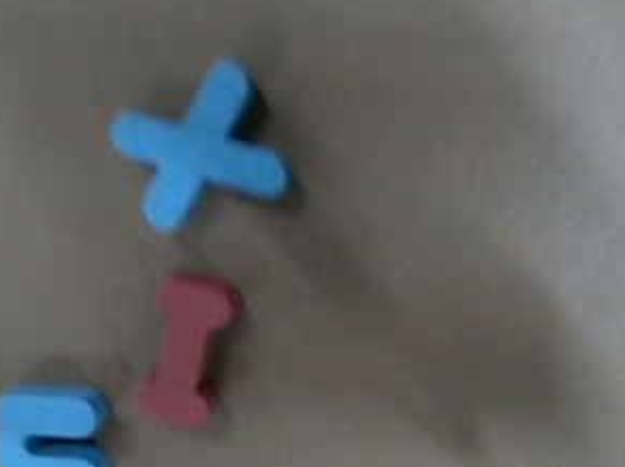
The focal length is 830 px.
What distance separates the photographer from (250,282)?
181 mm

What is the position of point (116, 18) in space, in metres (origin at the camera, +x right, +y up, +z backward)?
(-0.042, 0.046, -0.175)

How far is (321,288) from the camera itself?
0.589 ft

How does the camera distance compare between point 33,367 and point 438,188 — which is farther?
point 33,367

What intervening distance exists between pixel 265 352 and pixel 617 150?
3.39 inches

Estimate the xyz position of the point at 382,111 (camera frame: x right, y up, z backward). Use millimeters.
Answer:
(15, 25, -171)

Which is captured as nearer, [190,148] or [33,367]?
[190,148]

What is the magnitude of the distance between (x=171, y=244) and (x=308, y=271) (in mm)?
31

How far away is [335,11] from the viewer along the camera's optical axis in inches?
6.62

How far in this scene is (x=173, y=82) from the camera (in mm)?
176

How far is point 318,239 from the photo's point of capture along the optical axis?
0.178 meters

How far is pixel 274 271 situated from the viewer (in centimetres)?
18.0

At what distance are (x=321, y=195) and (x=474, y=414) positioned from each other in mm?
58

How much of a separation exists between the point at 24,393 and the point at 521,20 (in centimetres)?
13.4

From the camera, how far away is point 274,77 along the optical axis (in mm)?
173

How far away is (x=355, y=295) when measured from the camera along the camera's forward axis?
17.9 centimetres

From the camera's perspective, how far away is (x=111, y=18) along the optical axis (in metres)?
0.175

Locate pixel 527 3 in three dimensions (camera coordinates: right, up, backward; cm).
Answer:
(4.3, 4.6, -16.2)

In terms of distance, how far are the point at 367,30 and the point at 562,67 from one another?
4.0 centimetres

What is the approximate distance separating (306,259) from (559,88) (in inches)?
2.50
